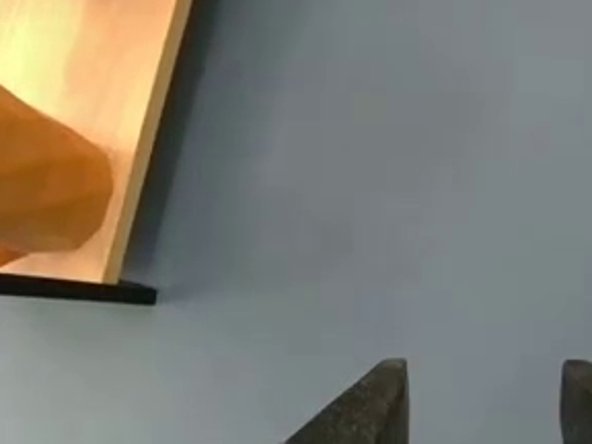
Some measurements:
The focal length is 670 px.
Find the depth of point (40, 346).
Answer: Roughly 46.2 cm
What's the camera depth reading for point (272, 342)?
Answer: Roughly 37.7 cm
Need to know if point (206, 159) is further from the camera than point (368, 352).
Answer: Yes
